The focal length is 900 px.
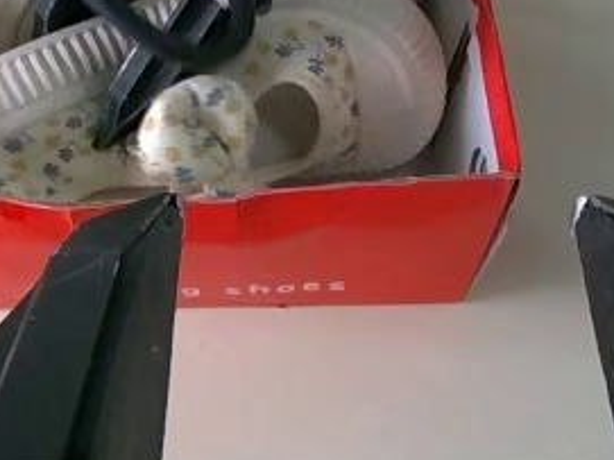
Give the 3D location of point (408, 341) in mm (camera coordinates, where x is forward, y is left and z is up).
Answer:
(268, -30, -33)

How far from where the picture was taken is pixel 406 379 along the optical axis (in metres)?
0.263

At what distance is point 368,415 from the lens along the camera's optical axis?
258 mm

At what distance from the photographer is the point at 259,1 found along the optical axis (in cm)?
22.3

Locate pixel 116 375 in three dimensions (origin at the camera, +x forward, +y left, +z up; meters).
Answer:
(0.068, 0.014, -0.011)

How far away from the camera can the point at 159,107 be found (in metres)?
0.237

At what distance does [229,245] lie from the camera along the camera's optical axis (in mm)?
247

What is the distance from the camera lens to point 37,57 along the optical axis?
249mm

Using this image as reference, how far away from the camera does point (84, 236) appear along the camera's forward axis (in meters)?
0.082

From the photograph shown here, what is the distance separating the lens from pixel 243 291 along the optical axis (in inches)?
10.48

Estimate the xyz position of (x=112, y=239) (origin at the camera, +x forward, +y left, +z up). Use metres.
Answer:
(0.081, 0.018, -0.001)

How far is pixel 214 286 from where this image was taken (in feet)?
0.870

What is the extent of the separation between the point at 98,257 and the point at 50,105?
18.6 cm
